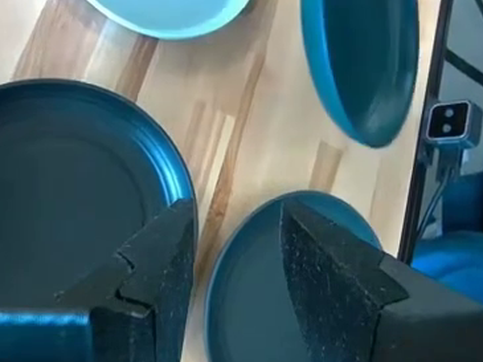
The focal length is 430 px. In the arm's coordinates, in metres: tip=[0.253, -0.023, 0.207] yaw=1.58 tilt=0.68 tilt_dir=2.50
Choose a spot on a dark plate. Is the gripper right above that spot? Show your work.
Dark plate: at (40, 171)
Where the gripper would land: (82, 219)
Offset right in the image: about -0.031 m
Offset up in the image: about 0.032 m
Image right, in the arm's axes = (cos(yaw), sin(yaw)) = (cos(1.58), sin(1.58)) = (-0.009, 1.000)
Image up, in the arm's axes = (-sin(yaw), cos(yaw)) = (-1.000, -0.009)
Move = offset right * image right + offset up * image up = -0.031 * (-0.009, 1.000) + 0.032 * (-1.000, -0.009) = (-0.032, -0.031) m
New position = tip + move = (0.253, -0.023) + (-0.032, -0.031) = (0.221, -0.054) m
Distance to move = sqrt((-0.032)^2 + (-0.031)^2) = 0.045 m
Lined up (within 0.02 m)? 0.045 >= 0.02, so no
